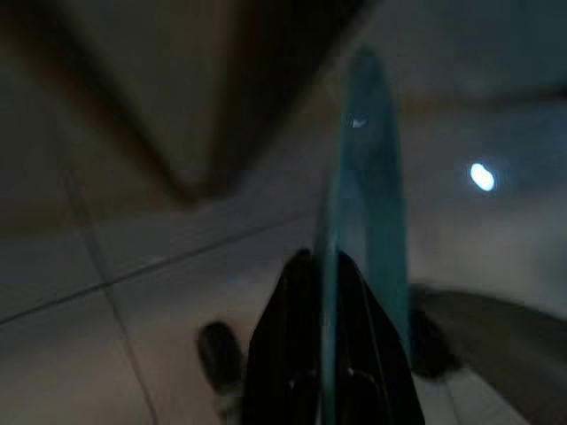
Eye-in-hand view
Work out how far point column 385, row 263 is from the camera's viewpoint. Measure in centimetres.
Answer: Maybe 21.4 centimetres.
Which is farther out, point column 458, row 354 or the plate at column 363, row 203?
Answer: Point column 458, row 354 is the more distant one.
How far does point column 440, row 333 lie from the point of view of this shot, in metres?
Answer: The depth is 0.356 metres.
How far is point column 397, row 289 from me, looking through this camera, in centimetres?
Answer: The depth is 22.0 centimetres.
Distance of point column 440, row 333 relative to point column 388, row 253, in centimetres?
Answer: About 19.5 centimetres.
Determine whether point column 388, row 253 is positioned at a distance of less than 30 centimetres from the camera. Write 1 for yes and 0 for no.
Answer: 1
